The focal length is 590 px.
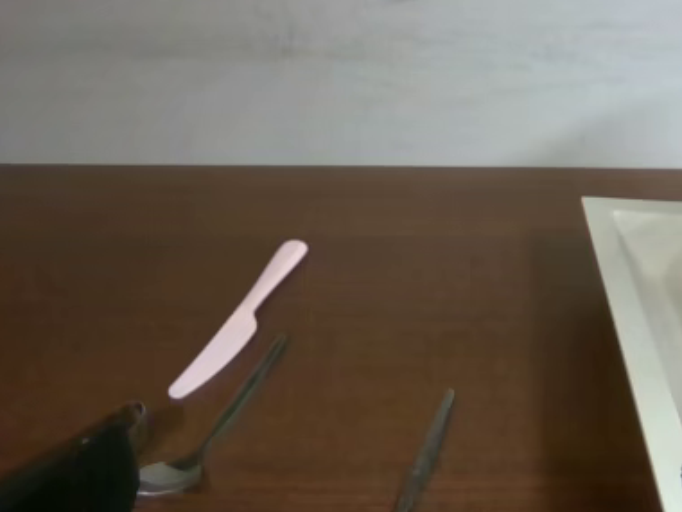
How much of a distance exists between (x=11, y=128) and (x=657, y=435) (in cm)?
67.7

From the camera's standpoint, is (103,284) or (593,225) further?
(103,284)

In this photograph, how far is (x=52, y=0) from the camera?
0.58 m

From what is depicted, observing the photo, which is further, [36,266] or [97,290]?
[36,266]

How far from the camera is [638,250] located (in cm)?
40.7

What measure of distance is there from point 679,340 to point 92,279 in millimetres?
422

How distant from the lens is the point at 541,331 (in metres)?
0.37

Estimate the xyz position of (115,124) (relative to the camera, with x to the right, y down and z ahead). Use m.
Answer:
(-0.233, -0.138, 0.640)

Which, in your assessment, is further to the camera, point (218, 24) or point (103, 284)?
point (218, 24)

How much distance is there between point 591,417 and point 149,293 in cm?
31.5

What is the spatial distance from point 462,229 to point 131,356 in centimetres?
27.2

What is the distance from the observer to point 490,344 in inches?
14.36

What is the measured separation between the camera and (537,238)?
469mm

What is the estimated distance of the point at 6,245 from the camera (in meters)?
0.53

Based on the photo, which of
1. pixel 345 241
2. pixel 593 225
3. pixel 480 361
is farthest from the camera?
pixel 345 241

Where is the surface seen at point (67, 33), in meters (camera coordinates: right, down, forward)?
(-0.264, -0.217, 0.598)

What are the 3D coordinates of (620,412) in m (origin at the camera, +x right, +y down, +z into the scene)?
(0.154, 0.086, 0.305)

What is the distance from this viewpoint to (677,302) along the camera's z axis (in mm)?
382

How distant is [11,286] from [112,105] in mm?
239

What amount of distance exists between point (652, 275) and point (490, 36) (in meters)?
0.27

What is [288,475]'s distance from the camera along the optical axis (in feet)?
0.97

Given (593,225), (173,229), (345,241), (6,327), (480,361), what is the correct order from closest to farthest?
(480,361), (593,225), (6,327), (345,241), (173,229)

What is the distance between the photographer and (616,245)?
0.36 meters
